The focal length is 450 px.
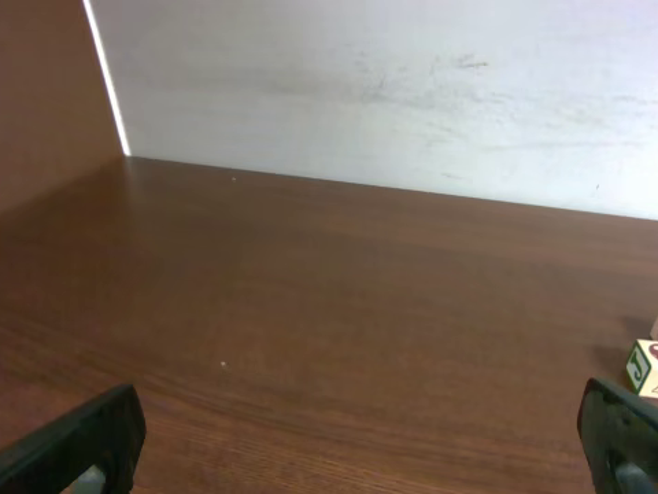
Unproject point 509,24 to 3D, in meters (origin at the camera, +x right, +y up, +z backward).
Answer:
(0.206, 0.255, -0.491)

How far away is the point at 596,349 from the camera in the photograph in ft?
1.127

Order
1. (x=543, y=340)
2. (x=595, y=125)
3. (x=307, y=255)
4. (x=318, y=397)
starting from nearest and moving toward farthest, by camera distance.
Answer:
(x=318, y=397) < (x=543, y=340) < (x=307, y=255) < (x=595, y=125)

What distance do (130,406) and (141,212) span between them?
1.663 ft

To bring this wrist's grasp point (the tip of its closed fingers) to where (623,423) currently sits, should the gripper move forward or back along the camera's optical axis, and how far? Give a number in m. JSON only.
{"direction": "back", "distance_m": 0.019}

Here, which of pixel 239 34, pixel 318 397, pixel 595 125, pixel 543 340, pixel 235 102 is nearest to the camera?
pixel 318 397

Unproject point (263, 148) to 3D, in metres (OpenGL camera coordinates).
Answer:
(-0.094, 0.144, -0.666)

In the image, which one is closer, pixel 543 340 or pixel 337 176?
pixel 543 340

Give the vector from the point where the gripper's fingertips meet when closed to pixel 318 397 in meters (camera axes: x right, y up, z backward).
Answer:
(-0.013, -0.070, -0.214)

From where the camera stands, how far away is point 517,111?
0.534 m

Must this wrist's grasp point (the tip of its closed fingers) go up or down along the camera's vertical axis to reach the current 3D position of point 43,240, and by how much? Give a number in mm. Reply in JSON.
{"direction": "up", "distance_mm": 41}

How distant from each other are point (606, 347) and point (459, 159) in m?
0.318

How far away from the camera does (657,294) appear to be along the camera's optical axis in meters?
0.405

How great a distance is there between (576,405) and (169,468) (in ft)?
0.879

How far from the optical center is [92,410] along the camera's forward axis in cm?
8.2

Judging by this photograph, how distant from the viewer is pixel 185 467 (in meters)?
0.267

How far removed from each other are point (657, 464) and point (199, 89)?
2.229 feet

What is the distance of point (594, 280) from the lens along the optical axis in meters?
0.427

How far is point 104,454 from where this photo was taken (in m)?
0.085

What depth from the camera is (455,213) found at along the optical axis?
21.99 inches

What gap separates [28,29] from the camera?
0.568 meters

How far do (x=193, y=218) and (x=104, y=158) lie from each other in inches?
10.38

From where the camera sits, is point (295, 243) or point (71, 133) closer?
point (295, 243)

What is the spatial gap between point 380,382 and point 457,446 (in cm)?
6.9

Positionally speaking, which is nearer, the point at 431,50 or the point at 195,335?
the point at 195,335

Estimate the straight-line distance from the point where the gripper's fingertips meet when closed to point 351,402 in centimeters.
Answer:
22.1

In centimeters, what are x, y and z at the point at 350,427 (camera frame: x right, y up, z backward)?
(1.4, -11.7, -28.7)
